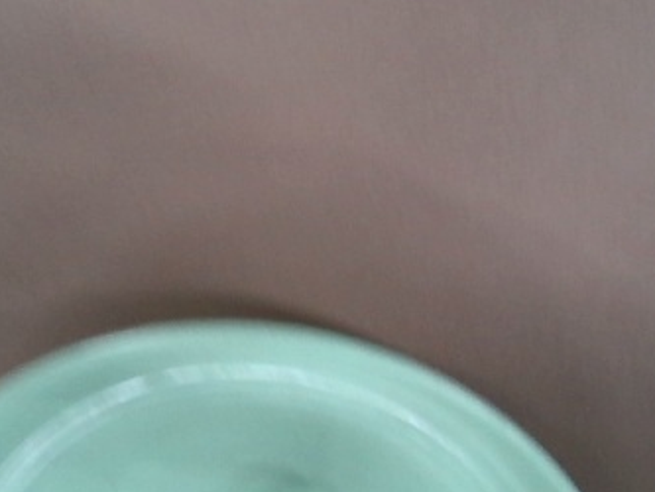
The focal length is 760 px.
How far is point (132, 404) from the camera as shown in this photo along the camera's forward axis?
0.189 meters

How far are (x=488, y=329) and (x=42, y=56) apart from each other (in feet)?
0.417

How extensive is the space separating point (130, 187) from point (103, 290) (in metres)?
0.027

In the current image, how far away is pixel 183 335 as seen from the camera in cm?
16.6

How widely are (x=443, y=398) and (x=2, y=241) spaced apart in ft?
0.377

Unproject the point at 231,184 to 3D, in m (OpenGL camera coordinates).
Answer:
(-0.024, 0.015, -0.187)

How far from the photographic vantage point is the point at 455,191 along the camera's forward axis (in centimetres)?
18.6

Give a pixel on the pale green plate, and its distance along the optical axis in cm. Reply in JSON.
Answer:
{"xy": [152, 439], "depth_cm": 19.2}

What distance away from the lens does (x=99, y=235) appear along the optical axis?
189 millimetres

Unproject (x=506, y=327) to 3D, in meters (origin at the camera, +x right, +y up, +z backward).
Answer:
(0.045, -0.021, -0.192)

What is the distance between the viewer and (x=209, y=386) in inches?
7.37

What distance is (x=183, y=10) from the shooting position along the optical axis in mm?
179

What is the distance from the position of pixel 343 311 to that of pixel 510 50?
0.074 m

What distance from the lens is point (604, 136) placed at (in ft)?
0.601

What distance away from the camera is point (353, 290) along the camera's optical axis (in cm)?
19.1
